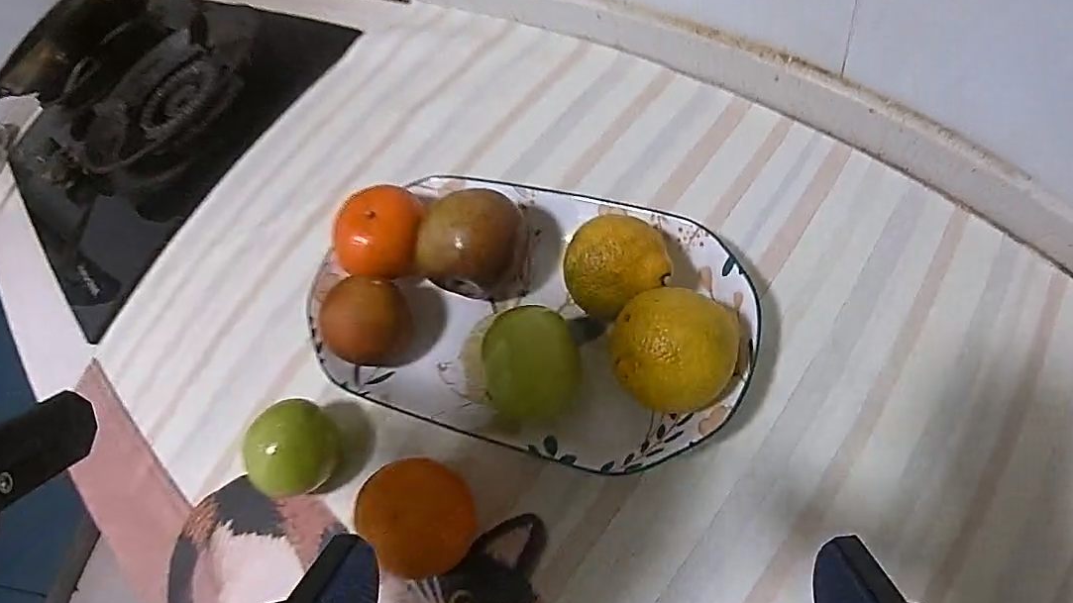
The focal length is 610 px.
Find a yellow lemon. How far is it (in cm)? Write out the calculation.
Location: (672, 340)
Edges: (610, 350), (738, 350)
Apparent size = 738 - 610 = 128 px
Real size: about 6.1 cm
Depth = focal length * real size / apparent size = 610 * 6.1 / 128 = 29.1 cm
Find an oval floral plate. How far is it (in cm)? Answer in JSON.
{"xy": [610, 438], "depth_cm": 31.8}
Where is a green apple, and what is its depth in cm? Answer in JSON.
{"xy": [291, 452], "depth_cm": 30.7}
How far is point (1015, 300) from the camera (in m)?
0.327
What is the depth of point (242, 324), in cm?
40.1
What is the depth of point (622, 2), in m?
0.408
